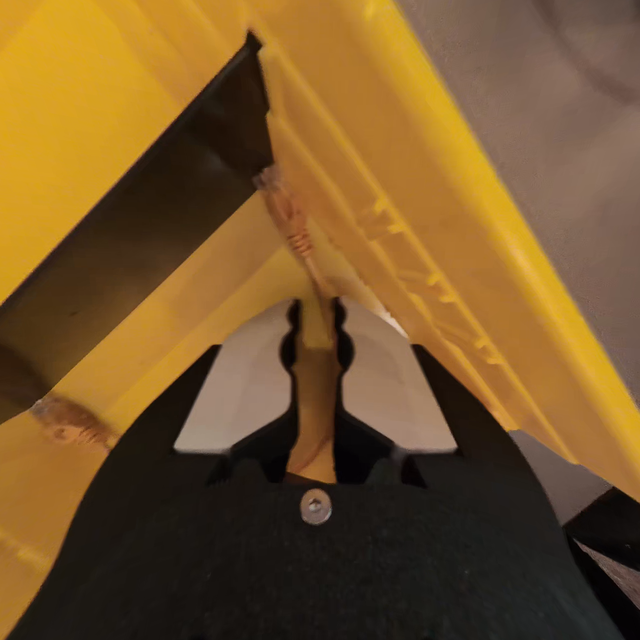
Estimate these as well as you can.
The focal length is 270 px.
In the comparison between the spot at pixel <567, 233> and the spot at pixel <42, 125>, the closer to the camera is the spot at pixel <42, 125>.
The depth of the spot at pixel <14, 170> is 0.124m.
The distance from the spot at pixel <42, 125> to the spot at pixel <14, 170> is 0.025m.
